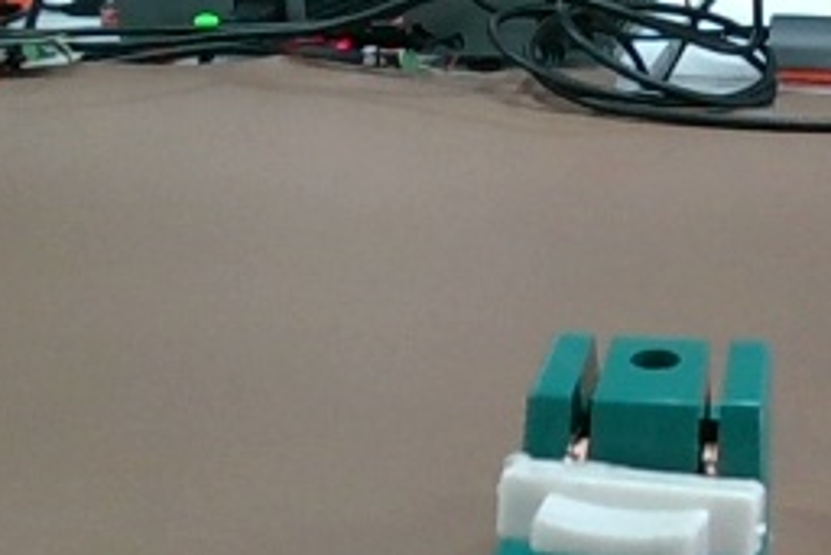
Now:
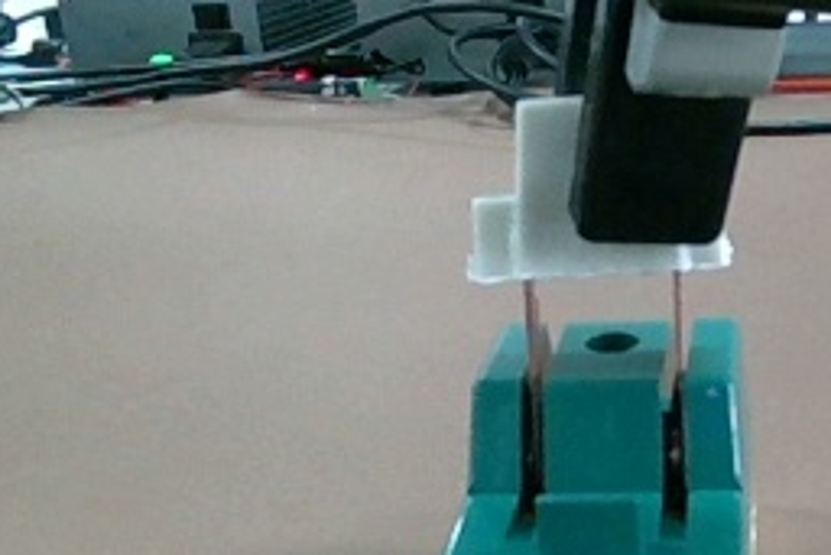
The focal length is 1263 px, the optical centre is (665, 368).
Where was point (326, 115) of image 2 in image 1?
[367, 86]
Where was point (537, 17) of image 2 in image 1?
[576, 2]
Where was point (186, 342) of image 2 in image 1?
[238, 314]
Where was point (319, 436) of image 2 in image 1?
[366, 415]
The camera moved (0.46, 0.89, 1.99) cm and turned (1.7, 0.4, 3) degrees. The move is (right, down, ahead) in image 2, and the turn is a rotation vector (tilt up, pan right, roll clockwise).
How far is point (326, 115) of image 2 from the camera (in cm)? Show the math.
Match in image 1: (367, 86)
Lens distortion: small
Corrected for the turn = (367, 86) rotated by (-1.7, -0.4, -3) degrees = (346, 141)
Parallax in y = 141 − 115 = 26 px
Pixels from centre = 141 − 368 = -227 px
Depth = (focal length × move down − pixels from centre × move ahead) ÷ parallax = (1263 × 0.89 − (-227) × 1.99) ÷ 26 = (1124.07 − (-451.73)) ÷ 26 = 1575.8 ÷ 26 = 60.6 cm
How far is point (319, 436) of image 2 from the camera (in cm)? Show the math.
Match in image 1: (366, 415)
Lens distortion: small
Corrected for the turn = (366, 415) rotated by (-1.7, -0.4, -3) degrees = (360, 469)
Parallax in x = 360 − 319 = 41 px
Pixels from centre = 360 − 665 = -305 px
Depth = (focal length × move right − pixels from centre × move ahead) ÷ parallax = (1263 × 0.46 − (-305) × 1.99) ÷ 41 = (580.98 − (-606.95)) ÷ 41 = 1187.93 ÷ 41 = 29.0 cm
